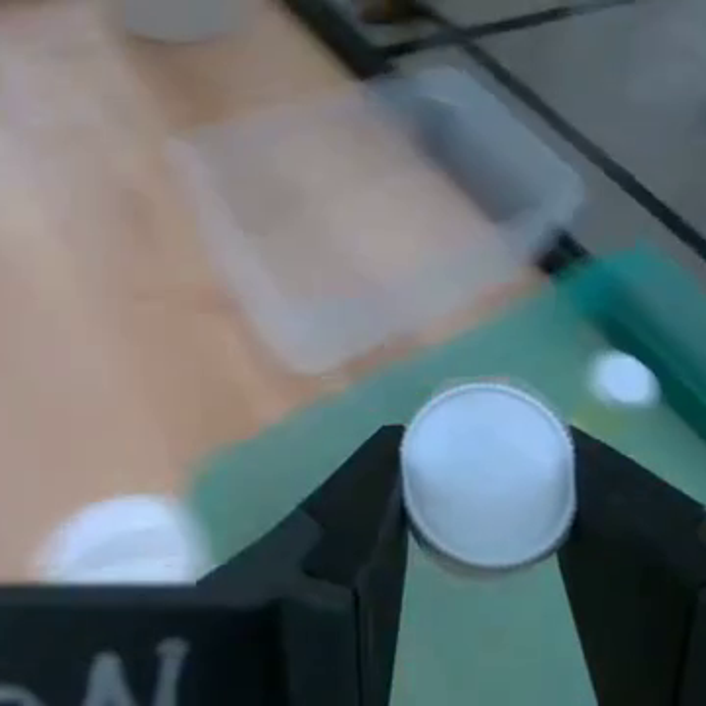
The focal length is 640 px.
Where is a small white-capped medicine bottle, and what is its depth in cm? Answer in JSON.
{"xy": [487, 473], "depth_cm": 9.5}
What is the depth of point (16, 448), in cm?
28.3
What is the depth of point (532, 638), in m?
0.28
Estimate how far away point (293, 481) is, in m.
0.30
